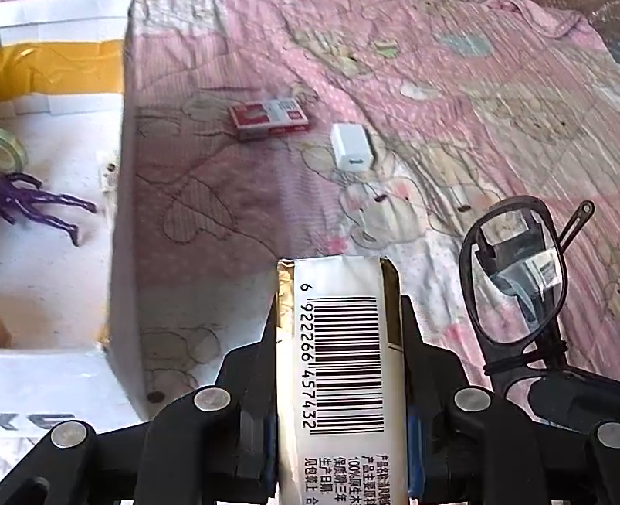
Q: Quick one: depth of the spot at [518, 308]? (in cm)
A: The camera is 19.7 centimetres from the spot at [518, 308].
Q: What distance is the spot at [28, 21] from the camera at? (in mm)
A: I'd estimate 311 millimetres.
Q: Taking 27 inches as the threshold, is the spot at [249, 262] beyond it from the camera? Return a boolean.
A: false
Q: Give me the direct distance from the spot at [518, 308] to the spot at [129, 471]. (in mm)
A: 176 millimetres or so.
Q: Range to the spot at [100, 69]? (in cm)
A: It's roughly 37.3 centimetres from the lens.
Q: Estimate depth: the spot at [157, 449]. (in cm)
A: The camera is 7.1 centimetres from the spot at [157, 449].
